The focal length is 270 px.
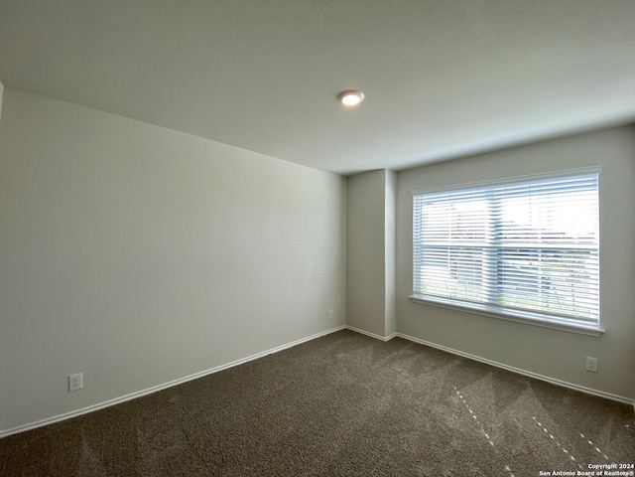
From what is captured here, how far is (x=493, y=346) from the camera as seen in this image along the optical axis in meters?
2.98

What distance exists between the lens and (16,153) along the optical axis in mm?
1878

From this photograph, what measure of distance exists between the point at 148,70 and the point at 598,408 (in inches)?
164

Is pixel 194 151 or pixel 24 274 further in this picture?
pixel 194 151

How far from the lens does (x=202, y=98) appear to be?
6.45 ft

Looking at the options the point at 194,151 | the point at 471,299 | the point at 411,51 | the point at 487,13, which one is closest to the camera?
the point at 487,13

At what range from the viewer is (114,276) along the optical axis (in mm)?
2236

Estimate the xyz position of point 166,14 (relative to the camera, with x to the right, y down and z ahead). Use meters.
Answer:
(-0.70, -1.03, 1.23)

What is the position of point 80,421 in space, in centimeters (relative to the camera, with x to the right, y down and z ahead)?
(-176, 136, 199)

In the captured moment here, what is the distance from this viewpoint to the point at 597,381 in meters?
2.40

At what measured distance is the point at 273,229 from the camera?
334cm

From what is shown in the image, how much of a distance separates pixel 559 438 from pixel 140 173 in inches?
151

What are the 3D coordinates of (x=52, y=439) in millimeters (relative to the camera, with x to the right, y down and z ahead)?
(-1791, 1356, 1806)

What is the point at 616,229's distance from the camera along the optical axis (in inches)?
92.2

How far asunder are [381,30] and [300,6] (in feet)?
1.32

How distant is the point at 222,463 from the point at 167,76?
2.44m

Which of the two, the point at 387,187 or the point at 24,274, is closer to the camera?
the point at 24,274

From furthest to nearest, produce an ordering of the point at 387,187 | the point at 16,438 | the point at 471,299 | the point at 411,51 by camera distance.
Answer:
1. the point at 387,187
2. the point at 471,299
3. the point at 16,438
4. the point at 411,51

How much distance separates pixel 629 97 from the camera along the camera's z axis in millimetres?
1873

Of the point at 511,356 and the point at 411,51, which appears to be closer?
the point at 411,51

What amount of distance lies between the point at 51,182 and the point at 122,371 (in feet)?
5.24

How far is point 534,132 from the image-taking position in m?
2.49

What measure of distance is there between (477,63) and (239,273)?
2.72 meters
